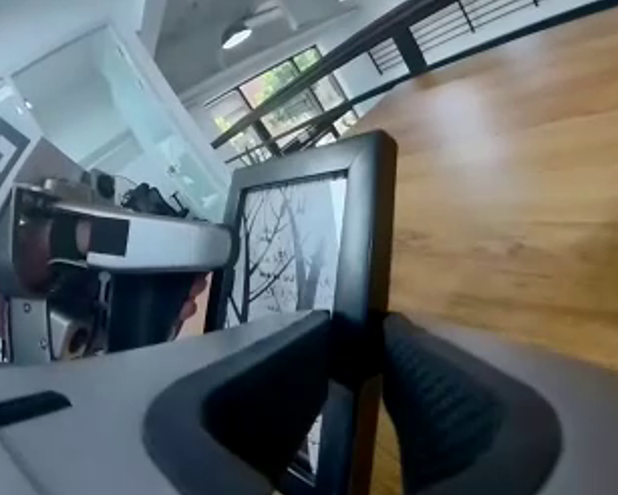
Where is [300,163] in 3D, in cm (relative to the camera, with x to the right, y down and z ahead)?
(-0.4, -3.7, 13.2)

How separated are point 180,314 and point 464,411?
18.1 centimetres

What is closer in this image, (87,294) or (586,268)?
(586,268)

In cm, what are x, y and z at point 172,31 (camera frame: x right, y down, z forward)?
(-212.1, -296.4, 354.5)

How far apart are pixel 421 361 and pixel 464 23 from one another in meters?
6.348

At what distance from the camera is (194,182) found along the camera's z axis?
2.942 metres

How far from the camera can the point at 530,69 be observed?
0.346 metres

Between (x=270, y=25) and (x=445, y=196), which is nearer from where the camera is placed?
(x=445, y=196)

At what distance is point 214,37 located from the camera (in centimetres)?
395.0

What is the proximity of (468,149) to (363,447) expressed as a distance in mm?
317

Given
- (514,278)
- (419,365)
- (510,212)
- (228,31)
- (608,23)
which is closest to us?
(419,365)

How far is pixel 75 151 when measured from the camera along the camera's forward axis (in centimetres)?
282.5

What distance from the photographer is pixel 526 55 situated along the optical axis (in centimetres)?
39.6

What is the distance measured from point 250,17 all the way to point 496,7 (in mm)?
4342

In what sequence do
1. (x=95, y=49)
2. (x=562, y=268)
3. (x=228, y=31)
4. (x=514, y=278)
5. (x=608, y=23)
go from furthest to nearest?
(x=228, y=31) → (x=95, y=49) → (x=608, y=23) → (x=514, y=278) → (x=562, y=268)

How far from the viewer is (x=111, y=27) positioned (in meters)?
1.839

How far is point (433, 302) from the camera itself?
0.203 metres

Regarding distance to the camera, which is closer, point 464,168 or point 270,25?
point 464,168

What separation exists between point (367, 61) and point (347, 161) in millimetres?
7212

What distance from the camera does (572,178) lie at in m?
0.181

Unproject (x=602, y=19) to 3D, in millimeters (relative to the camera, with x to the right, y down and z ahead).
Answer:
(554, -397, 299)

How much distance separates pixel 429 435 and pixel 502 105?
0.413 metres

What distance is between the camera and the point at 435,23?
14.566 feet
